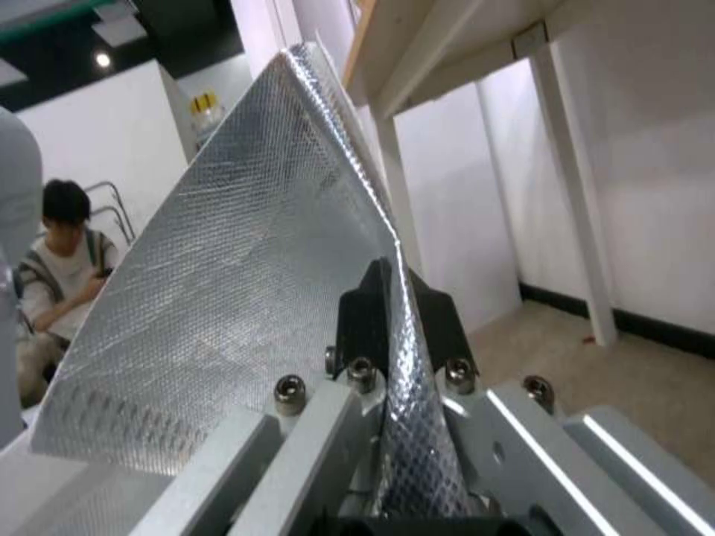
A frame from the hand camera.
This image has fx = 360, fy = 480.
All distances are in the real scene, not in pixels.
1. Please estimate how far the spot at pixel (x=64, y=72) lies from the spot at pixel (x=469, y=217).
4.814m
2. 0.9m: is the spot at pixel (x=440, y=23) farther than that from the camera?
No
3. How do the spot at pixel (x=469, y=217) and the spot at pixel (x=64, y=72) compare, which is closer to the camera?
The spot at pixel (x=469, y=217)
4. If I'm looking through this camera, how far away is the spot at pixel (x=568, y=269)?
1.208m
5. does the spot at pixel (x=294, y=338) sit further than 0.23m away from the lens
No
